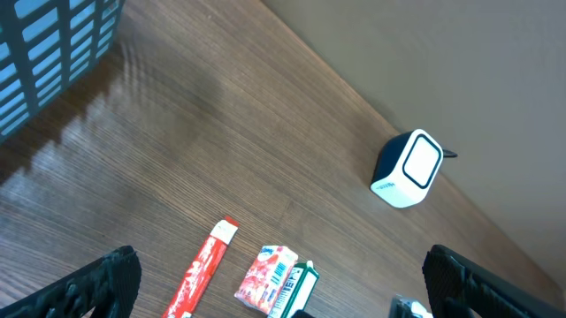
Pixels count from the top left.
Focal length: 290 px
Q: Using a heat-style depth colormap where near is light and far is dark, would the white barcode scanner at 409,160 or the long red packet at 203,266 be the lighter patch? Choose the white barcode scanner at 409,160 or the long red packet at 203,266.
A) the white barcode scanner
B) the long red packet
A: B
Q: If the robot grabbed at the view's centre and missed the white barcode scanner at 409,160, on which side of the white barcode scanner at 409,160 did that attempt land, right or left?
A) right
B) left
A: B
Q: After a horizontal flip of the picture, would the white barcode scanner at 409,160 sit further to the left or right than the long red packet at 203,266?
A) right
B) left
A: B
